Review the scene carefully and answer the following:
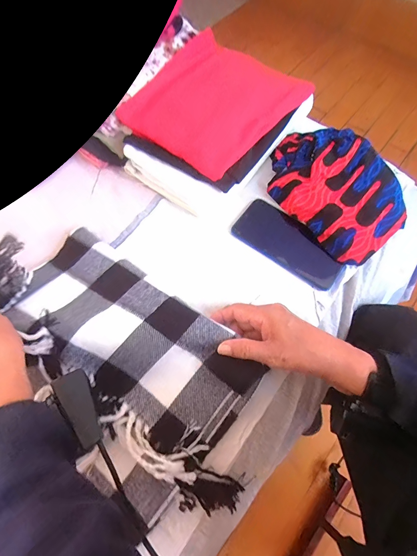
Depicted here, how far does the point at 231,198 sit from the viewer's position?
0.492 m

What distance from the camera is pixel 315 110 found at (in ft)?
4.952

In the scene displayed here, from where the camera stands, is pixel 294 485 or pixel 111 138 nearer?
pixel 111 138

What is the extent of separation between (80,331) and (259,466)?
0.273 meters

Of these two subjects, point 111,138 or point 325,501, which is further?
point 325,501

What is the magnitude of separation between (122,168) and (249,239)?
0.243 meters

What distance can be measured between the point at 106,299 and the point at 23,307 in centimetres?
9.7

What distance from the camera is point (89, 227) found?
472mm

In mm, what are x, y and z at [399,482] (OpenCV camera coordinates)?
(237, 254, 381)

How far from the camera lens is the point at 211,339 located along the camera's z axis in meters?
0.357

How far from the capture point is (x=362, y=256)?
1.379ft

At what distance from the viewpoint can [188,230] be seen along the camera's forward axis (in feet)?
1.554

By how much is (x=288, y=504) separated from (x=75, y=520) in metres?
0.698

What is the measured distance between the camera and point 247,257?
45.4 centimetres

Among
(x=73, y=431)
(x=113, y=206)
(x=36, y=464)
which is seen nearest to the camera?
(x=36, y=464)

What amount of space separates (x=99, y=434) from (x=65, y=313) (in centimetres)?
14.6

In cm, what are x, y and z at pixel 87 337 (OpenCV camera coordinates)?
(-13.7, 6.7, 34.6)

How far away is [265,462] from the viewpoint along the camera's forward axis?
38.7 centimetres

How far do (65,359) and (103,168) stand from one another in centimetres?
32.1

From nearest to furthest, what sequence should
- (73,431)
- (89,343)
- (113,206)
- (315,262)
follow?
(73,431), (89,343), (315,262), (113,206)

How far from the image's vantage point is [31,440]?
0.238 meters

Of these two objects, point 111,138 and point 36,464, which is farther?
point 111,138

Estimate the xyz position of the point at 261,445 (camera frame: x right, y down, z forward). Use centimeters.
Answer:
(6.5, 20.4, 37.5)
